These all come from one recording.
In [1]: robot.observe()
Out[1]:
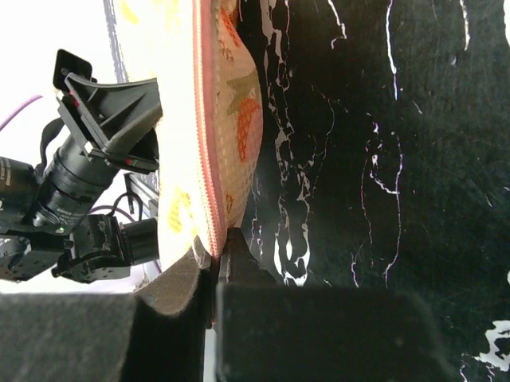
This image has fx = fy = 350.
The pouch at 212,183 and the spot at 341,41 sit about 10 cm from each other.
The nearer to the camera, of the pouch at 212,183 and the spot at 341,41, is the pouch at 212,183.
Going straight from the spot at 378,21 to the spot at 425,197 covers 7 cm.
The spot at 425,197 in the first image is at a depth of 14 cm.
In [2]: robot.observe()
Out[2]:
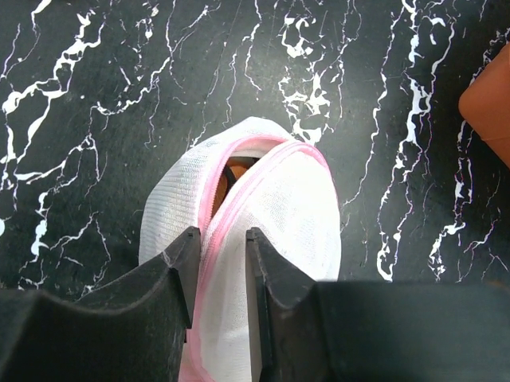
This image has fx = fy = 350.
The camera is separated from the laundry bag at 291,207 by 20 cm.
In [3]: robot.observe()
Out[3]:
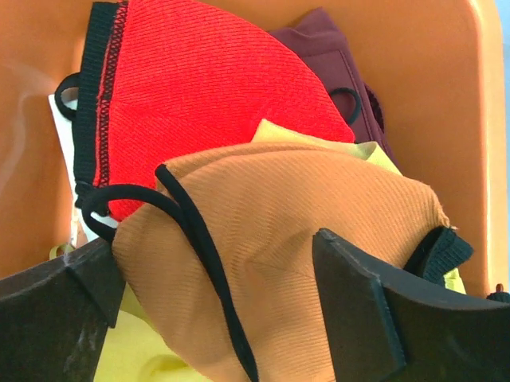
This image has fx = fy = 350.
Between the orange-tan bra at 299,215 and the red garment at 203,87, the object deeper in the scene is the red garment.
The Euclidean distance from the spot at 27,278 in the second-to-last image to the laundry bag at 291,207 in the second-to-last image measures 23 cm.
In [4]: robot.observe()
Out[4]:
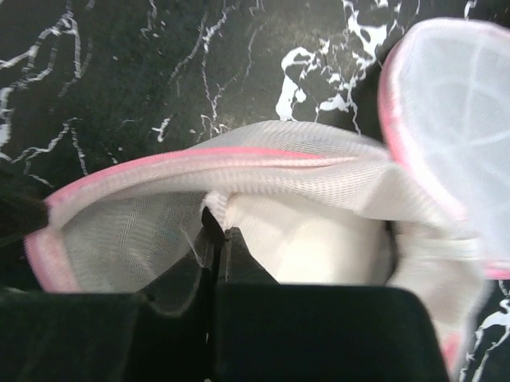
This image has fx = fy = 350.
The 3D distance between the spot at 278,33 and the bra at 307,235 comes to 13 cm.
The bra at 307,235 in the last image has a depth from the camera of 20 cm.
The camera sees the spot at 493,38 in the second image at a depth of 36 cm.
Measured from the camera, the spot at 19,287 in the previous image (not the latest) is 8 cm away.
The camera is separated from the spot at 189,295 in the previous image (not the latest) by 14 cm.
